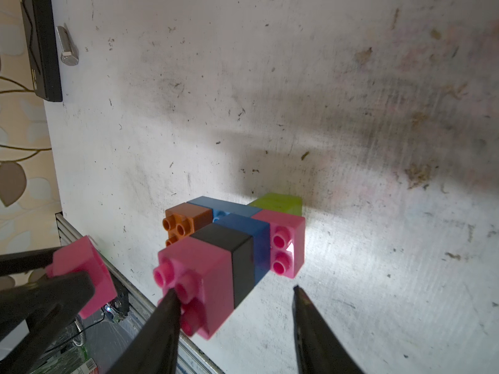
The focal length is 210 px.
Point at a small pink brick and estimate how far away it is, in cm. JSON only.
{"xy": [75, 257], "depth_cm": 13.7}
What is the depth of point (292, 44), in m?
0.15
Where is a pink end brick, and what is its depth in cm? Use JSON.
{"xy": [287, 225], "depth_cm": 13.7}
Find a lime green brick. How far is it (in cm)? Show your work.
Pixel: (273, 201)
Endpoints: (258, 198), (301, 206)
Size in pixels = √((301 - 258)² + (206 - 198)²) = 44 px
Actual size ≈ 3.6 cm
Distance = focal length · actual size / size in pixels = 210 · 3.6 / 44 = 17.2 cm
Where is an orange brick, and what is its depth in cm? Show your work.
Pixel: (187, 217)
Endpoints: (164, 229), (206, 207)
Size in pixels = √((206 - 164)² + (229 - 207)²) = 47 px
Actual size ≈ 3.7 cm
Distance = focal length · actual size / size in pixels = 210 · 3.7 / 47 = 16.5 cm
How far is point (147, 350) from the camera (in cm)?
6.7
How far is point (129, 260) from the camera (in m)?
0.37
